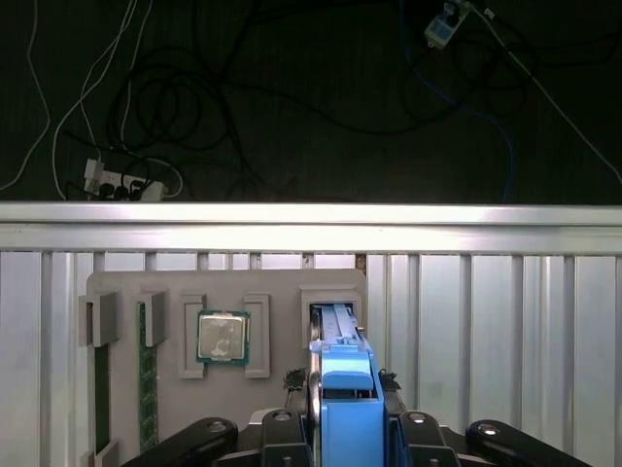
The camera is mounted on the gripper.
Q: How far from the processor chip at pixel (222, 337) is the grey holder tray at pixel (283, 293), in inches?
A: 2.1
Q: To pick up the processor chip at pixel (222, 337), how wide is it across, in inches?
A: 1.5
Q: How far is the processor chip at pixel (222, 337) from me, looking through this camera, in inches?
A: 10.6
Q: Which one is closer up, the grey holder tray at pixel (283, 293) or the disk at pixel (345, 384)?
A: disk
